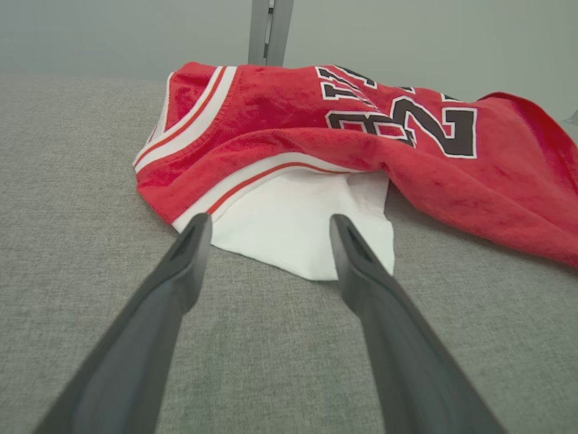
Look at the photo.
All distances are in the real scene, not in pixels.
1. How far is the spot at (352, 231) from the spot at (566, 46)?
103.5 cm.
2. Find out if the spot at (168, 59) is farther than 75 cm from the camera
No.
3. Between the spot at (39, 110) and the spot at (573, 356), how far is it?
42.2 cm.
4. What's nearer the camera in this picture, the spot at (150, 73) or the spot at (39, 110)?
The spot at (39, 110).
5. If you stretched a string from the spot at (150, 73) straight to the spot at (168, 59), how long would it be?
5.0 cm.
